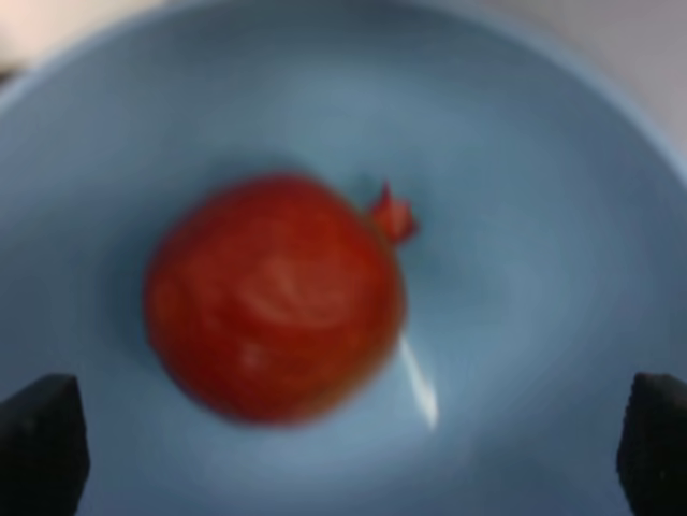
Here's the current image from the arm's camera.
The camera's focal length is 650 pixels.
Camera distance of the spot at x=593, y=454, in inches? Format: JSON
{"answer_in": 8.4}

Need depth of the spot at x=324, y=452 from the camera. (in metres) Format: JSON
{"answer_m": 0.233}

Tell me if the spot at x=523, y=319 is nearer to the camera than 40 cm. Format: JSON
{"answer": true}

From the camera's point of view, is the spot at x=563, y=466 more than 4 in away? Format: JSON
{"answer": true}

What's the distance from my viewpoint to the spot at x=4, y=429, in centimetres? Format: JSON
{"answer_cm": 9.3}

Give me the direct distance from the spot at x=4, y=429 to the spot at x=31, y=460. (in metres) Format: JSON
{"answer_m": 0.008}

